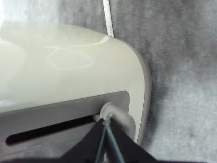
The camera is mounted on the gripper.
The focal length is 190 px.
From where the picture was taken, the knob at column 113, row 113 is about 13.8cm away.
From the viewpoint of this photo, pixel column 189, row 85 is 16.2cm away.
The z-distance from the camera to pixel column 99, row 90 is 14.4cm.
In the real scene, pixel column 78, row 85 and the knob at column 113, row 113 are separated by 3.2cm, point to point.
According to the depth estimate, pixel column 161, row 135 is 19.1cm from the camera.
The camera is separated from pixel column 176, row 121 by 17.5cm.
